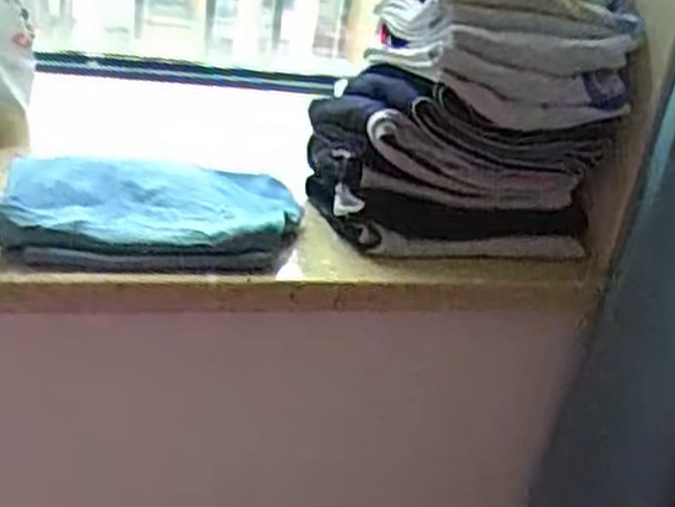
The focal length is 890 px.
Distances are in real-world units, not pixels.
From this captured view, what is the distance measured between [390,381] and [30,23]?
2.315ft

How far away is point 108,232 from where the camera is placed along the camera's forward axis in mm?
849

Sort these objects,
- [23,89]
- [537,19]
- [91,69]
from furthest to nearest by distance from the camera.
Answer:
[91,69] > [23,89] > [537,19]

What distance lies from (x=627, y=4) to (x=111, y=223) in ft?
1.832

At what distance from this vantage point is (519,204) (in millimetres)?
996

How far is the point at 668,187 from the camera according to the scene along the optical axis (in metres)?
0.937

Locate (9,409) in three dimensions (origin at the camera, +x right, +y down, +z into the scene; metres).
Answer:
(-0.300, 0.142, 0.819)

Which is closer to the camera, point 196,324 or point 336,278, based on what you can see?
point 196,324

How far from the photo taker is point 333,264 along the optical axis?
940mm

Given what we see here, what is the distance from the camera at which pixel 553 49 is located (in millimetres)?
909

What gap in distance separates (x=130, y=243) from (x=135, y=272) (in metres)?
0.029

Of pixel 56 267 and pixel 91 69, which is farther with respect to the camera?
pixel 91 69

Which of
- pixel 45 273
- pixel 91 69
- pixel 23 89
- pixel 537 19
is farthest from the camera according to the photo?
pixel 91 69

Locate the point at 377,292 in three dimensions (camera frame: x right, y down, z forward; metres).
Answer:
(0.041, 0.039, 0.902)

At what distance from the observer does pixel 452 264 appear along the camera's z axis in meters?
0.990

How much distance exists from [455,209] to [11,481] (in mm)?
541

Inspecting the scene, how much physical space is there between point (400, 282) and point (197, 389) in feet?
0.765

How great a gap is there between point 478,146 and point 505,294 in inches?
6.92

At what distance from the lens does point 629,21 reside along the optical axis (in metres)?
0.908

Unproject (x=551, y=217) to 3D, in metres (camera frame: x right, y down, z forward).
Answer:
(0.241, -0.041, 1.004)

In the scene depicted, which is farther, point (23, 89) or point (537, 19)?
point (23, 89)

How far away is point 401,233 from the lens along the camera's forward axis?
1.014 m

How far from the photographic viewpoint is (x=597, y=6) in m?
0.897
